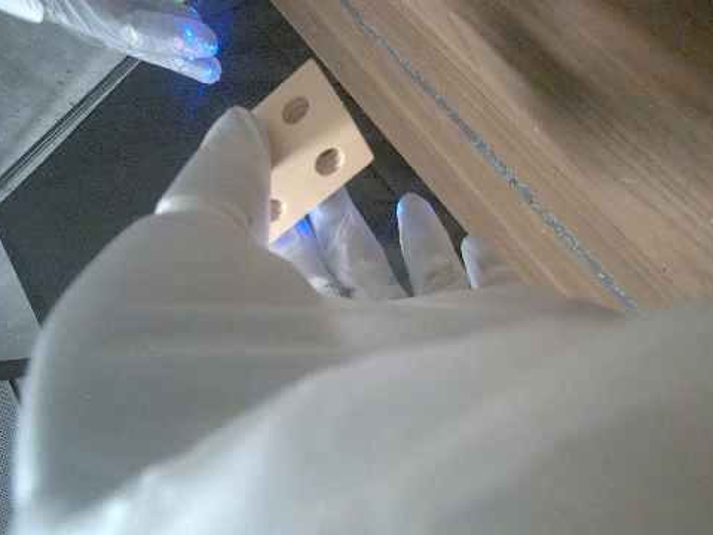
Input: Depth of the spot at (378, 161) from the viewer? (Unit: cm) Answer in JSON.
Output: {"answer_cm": 61.3}
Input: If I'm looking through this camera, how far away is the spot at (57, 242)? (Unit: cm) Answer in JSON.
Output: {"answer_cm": 81.3}
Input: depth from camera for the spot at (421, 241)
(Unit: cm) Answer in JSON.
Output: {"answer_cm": 14.4}
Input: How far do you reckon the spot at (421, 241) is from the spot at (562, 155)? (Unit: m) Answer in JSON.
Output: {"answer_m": 0.138}
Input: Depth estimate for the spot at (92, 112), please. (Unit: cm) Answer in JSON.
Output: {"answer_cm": 84.7}
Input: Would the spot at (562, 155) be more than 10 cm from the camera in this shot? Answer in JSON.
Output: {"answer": true}
